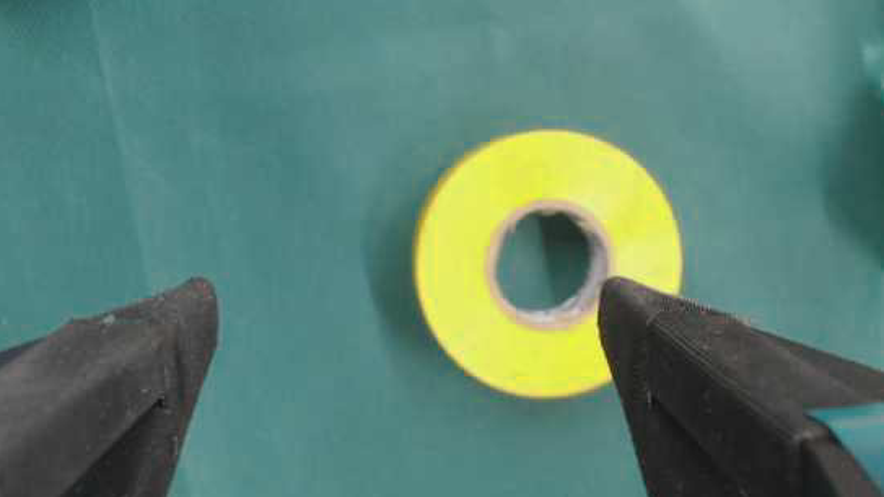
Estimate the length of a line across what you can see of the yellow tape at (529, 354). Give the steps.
Physical size ≈ 7.5 cm
Edge pixels: (460, 364), (622, 152)
Apparent size = sqrt((622 - 460)^2 + (364 - 152)^2) = 267 px
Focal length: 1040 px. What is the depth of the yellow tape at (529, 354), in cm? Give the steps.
Depth = focal length * physical size / apparent size = 1040 * 7.5 / 267 = 29.2 cm
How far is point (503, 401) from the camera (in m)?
0.315
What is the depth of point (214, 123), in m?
0.301
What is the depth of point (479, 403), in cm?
31.5
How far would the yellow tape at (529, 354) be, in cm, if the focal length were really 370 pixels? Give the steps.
Depth = focal length * physical size / apparent size = 370 * 7.5 / 267 = 10.4 cm
